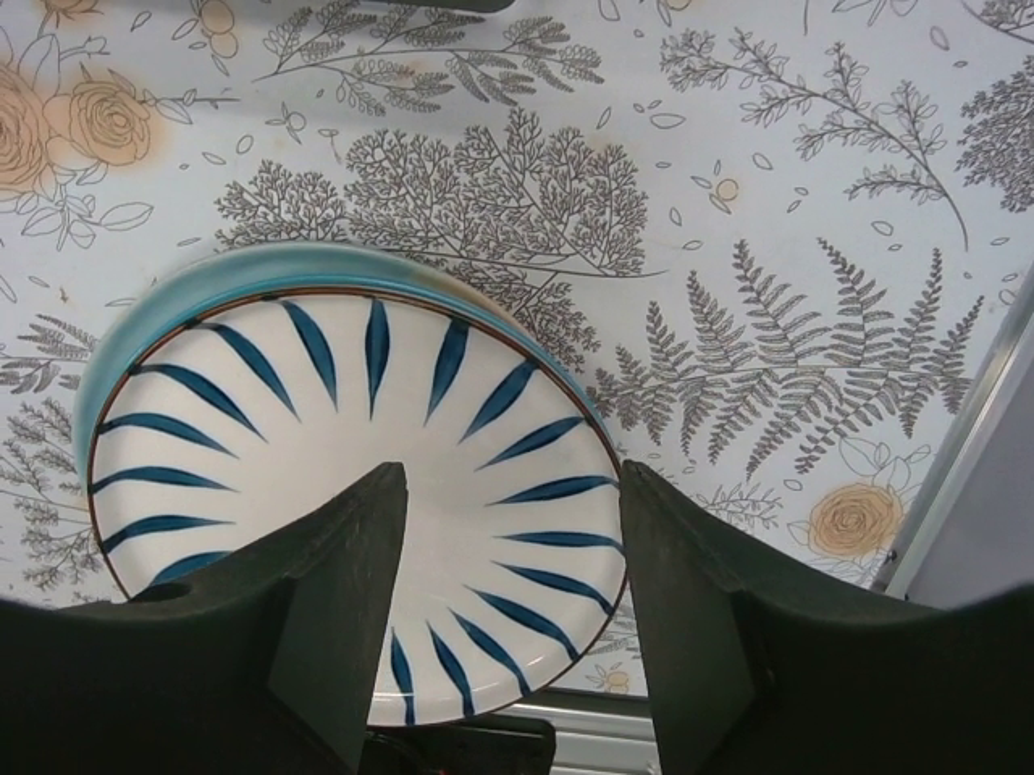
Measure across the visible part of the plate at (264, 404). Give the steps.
True span ≈ 19.6 cm
Edges: (135, 360), (610, 614)
Apparent span = √((610 − 135)² + (614 − 360)²) = 539 px
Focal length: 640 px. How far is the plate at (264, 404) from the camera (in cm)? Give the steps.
Depth = focal length × true span ÷ apparent span = 640 × 19.6 ÷ 539 = 23.3 cm
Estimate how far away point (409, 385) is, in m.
0.22
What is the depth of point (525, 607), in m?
0.26
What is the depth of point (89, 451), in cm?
22.2
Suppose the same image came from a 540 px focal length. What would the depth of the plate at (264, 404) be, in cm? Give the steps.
Depth = focal length × true span ÷ apparent span = 540 × 19.6 ÷ 539 = 19.6 cm
